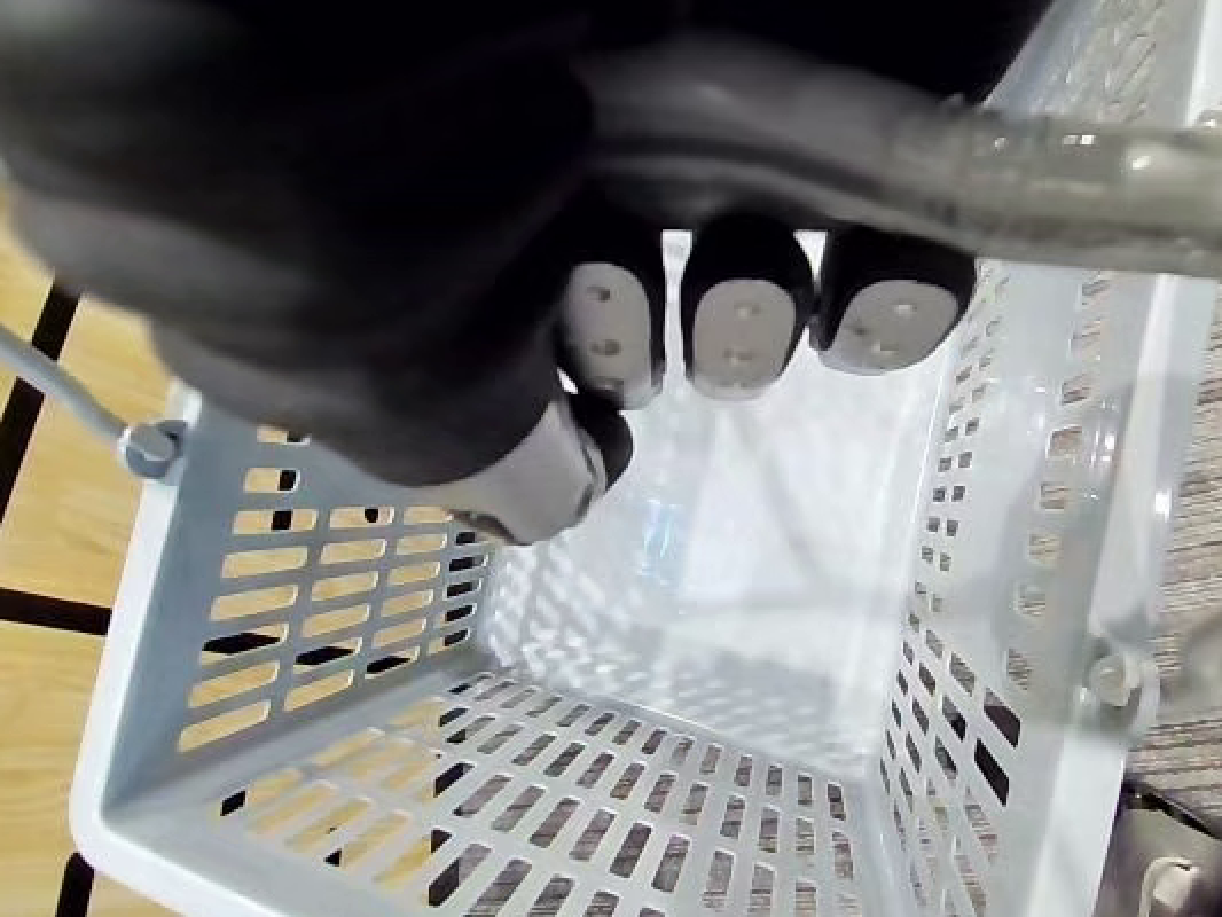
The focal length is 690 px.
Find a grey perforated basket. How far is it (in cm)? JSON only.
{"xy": [776, 704], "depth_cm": 32.9}
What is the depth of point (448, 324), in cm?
6.4
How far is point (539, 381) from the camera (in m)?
0.081
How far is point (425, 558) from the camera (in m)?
0.312
